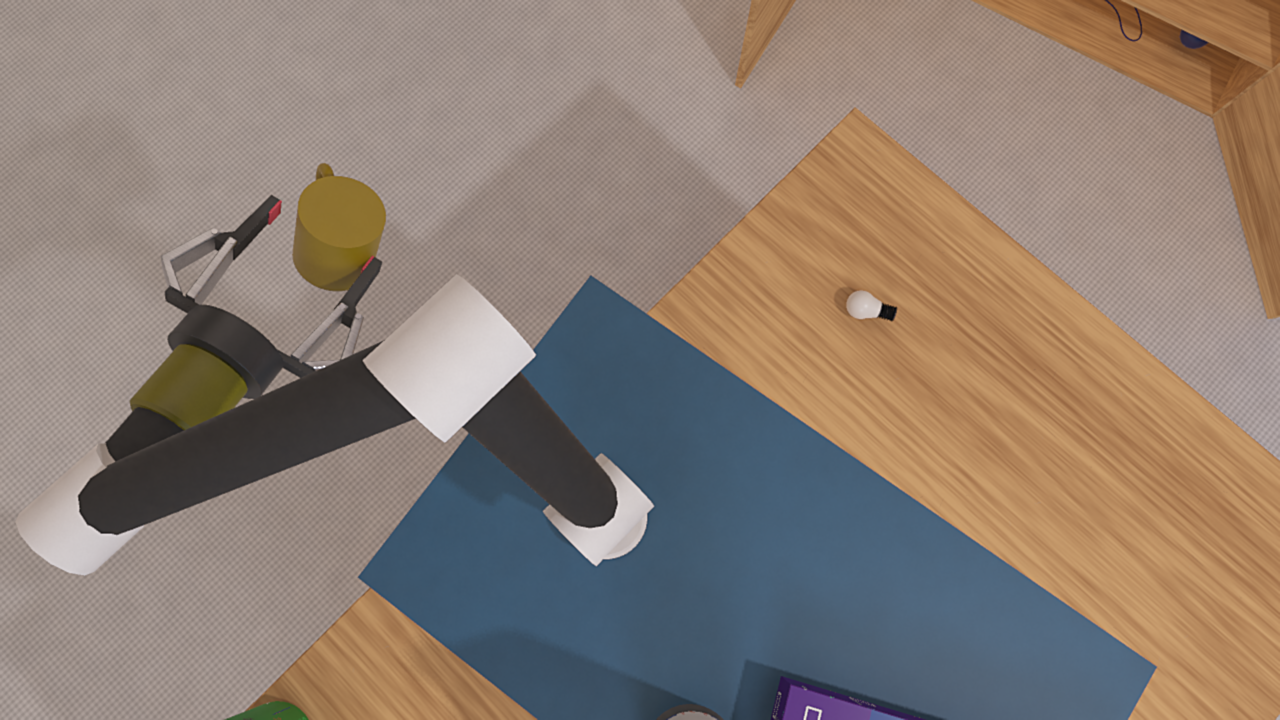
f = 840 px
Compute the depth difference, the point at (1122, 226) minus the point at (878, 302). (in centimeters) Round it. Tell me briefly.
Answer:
About 73 cm.
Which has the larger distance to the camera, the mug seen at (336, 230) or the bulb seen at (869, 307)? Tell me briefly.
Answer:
The bulb is further.
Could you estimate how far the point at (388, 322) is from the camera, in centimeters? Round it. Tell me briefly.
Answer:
That's 156 cm.
